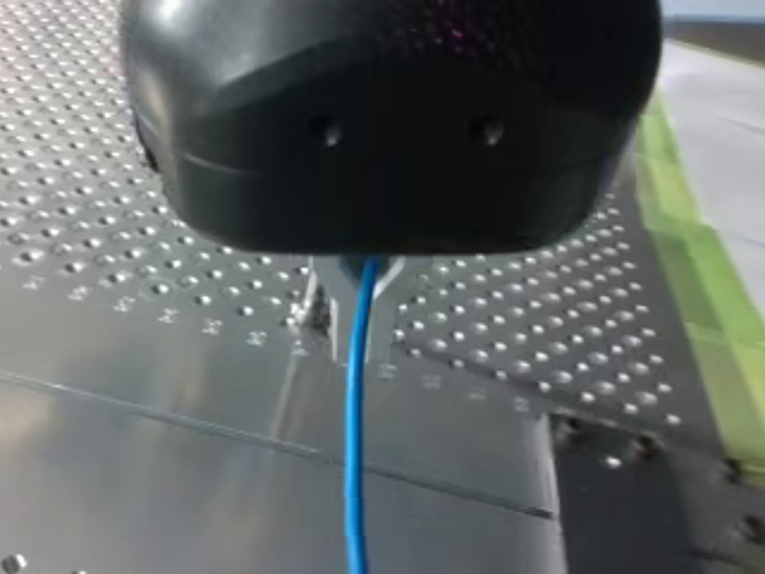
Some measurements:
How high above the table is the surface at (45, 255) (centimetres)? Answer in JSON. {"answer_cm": 0.0}
